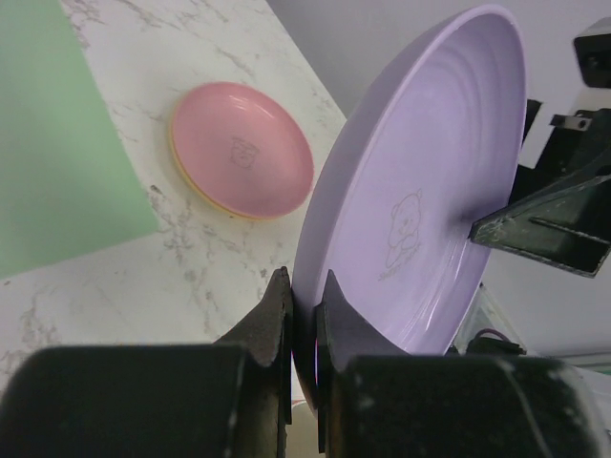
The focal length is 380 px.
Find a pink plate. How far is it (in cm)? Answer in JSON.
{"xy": [242, 153], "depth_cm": 50.3}
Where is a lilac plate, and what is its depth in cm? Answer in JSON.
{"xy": [421, 164], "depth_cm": 18.3}
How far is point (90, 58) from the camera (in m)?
0.426
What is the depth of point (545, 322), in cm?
76.9
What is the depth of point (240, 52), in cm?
58.6
